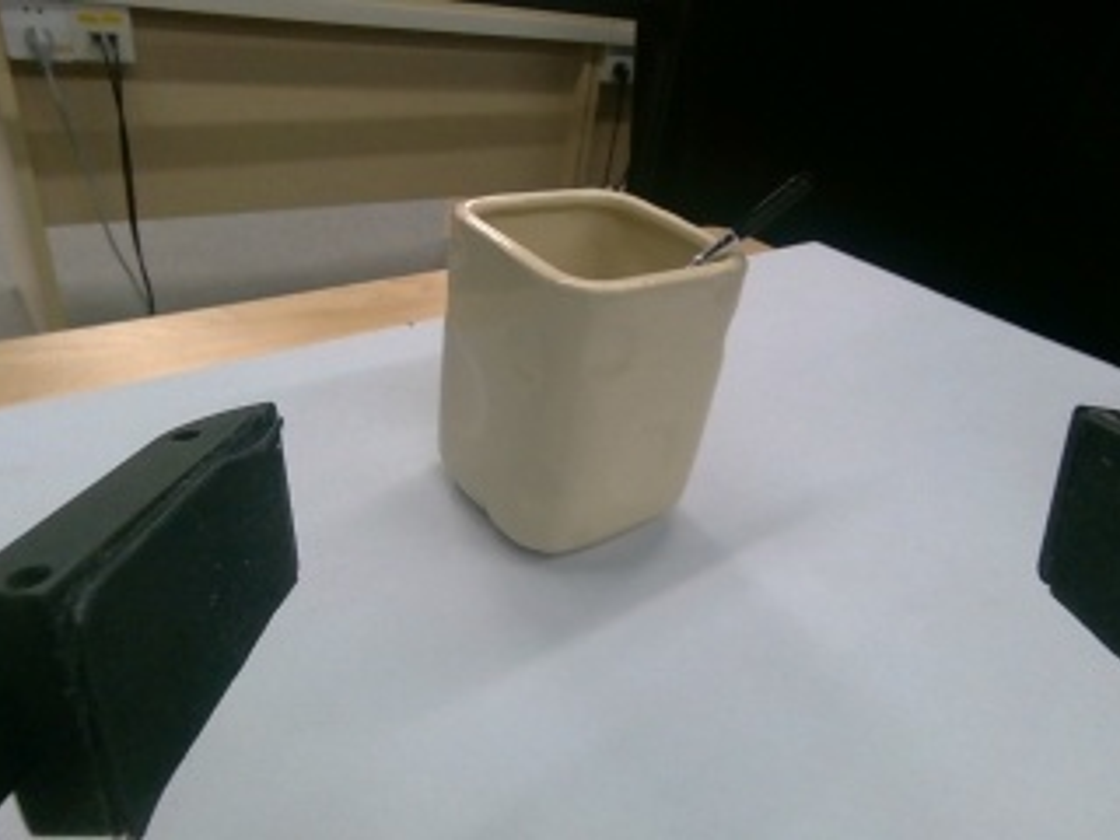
> Tell me the distance from the viewpoint to the cup. Use millimetres. No need to be exact.
225 mm
> Actual length of the cup, please. Use millimetres. No need to be exact.
137 mm
> Does the cup measure less than 40 mm from side to side? Write 1 for yes and 0 for no.
0
